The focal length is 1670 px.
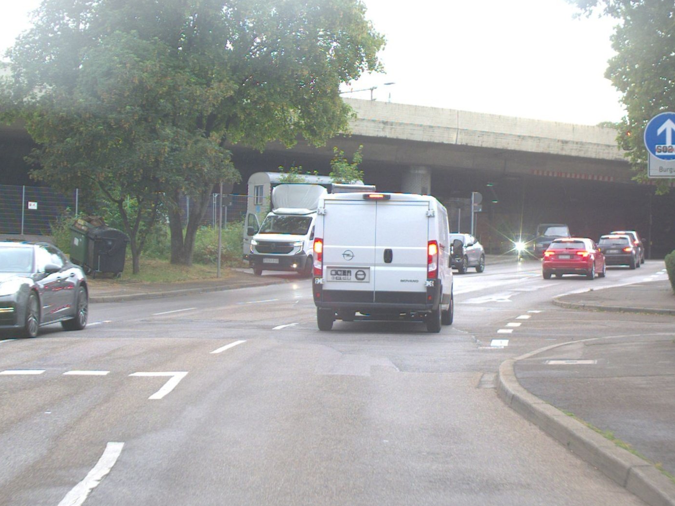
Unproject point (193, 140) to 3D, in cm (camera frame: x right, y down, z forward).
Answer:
(-409, -317, 4714)

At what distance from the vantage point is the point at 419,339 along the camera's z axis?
84.8ft

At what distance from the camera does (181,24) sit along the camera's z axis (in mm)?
51126

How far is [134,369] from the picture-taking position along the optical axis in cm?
1908

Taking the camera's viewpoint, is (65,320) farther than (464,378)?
Yes

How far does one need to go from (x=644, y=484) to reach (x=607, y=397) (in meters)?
5.36

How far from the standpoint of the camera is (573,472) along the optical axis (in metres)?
11.2

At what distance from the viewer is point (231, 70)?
167 ft

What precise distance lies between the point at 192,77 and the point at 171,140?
2.05 m

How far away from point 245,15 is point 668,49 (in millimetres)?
19342

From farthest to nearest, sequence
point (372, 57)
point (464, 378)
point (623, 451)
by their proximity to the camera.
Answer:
point (372, 57) > point (464, 378) > point (623, 451)

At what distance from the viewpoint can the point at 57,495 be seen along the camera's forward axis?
33.2 ft

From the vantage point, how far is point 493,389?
17.5 metres

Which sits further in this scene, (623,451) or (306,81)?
(306,81)

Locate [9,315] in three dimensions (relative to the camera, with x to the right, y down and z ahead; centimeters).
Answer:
(-476, 90, 2406)

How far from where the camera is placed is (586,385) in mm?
16487

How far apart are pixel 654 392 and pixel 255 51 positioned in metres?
37.2

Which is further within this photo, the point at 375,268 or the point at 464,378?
the point at 375,268

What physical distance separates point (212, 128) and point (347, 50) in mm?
5069

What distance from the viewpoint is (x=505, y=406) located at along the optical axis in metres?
15.7

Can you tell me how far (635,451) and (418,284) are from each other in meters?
14.9

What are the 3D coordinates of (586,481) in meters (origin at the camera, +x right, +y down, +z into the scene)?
(1.62, 1.48, 10.90)

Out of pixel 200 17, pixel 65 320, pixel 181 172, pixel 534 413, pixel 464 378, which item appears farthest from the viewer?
pixel 200 17
